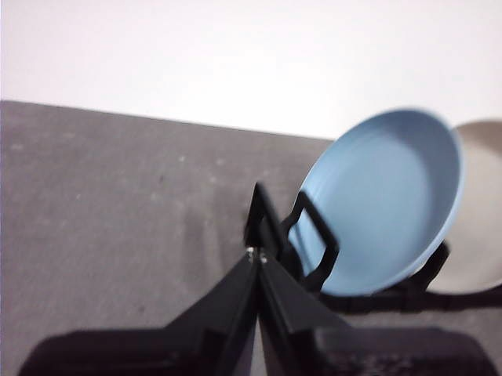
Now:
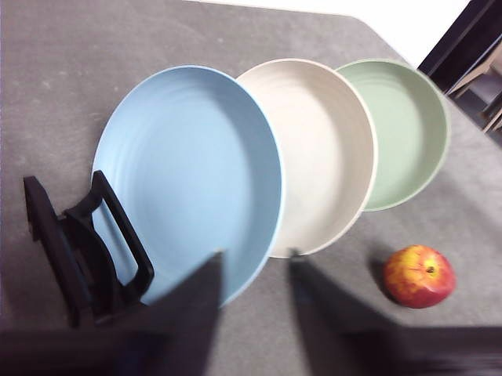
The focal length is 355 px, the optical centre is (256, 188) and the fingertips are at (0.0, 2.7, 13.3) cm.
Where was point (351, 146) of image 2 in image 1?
out of view
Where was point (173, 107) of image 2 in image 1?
[364, 150]
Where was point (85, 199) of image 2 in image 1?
[287, 218]
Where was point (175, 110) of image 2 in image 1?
[366, 151]
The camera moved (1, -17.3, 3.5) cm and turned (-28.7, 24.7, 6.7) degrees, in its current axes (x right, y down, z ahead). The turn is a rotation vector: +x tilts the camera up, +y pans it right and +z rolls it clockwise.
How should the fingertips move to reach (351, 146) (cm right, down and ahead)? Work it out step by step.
In image 1: out of view, so can't triangulate
Depth by eye ≈ 33.8 cm
Right of the camera = (x − centre x) × depth / focal length = (351 − 256) × 33.8 / 355 = 9.0 cm
Down from the camera = (y − centre y) × depth / focal length = (146 − 188) × 33.8 / 355 = -4.0 cm
From the fingertips = (right, down, depth) − fingertips = (9.0, -4.0, 33.8) − (0.0, 2.7, 13.3) = (9.0, -6.7, 20.5) cm
Is that point where the fingertips would close? no
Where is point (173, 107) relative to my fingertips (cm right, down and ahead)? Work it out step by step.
In image 1: (364, 150)
Lens distortion: small
Corrected for the turn = (364, 150) rotated by (28.7, -24.7, -6.7) degrees = (192, -62)
Parallax in y = -62 − 107 = -169 px
Pixels from centre = -62 − 188 = -250 px
Depth = (focal length × move down − pixels from centre × move ahead) / parallax = (355 × (-17.3) − (-250) × 3.5) / (-169) = (-6141.5 − (-875)) / (-169) = -5266.5 / (-169) = 31.2 cm
Right of the camera = (x − centre x) × depth / focal length = (173 − 256) × 31.2 / 355 = -7.3 cm
Down from the camera = (y − centre y) × depth / focal length = (107 − 188) × 31.2 / 355 = -7.1 cm
From the fingertips = (right, down, depth) − fingertips = (-7.3, -7.1, 31.2) − (0.0, 2.7, 13.3) = (-7.3, -9.8, 17.9) cm
Is that point where the fingertips would close? no
